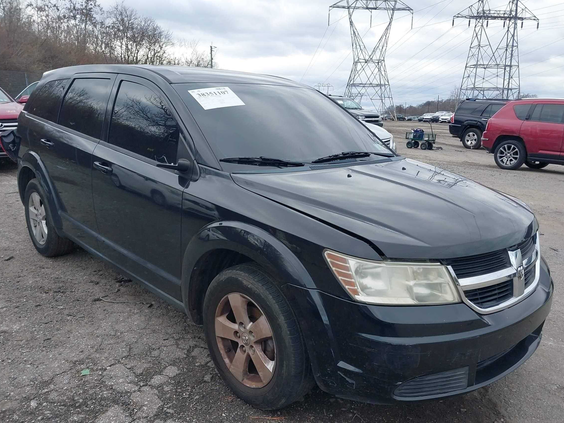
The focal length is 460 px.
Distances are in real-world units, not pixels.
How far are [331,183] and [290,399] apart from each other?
1153 millimetres

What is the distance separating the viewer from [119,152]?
3245 millimetres

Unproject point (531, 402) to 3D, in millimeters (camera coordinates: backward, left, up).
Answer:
(-2649, -1440, -1100)

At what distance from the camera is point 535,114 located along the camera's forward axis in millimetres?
11956

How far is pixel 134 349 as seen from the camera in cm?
307

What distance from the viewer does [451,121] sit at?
18198mm

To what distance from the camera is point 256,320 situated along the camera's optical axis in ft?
7.81

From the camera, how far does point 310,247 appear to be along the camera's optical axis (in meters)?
2.08

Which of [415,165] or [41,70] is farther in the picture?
[41,70]

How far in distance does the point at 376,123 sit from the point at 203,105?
51.2ft

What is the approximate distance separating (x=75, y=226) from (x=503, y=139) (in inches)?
461

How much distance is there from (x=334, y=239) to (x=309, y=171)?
85cm

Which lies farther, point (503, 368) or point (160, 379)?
point (160, 379)

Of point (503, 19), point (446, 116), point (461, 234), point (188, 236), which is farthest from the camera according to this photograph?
point (446, 116)

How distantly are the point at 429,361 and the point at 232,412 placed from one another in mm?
1115

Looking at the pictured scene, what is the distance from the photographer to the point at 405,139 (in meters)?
20.6

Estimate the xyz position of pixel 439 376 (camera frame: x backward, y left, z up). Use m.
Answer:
(-2.05, -0.70, -0.73)

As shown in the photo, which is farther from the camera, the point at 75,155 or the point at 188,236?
the point at 75,155

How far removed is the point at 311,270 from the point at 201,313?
3.41ft

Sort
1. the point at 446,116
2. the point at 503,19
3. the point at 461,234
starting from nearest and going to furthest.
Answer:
the point at 461,234, the point at 503,19, the point at 446,116

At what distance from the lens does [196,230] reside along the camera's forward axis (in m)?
2.61

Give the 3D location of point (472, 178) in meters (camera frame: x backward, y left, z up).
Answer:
(-10.70, -4.40, 0.76)

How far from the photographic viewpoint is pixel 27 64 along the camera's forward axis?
30658 mm
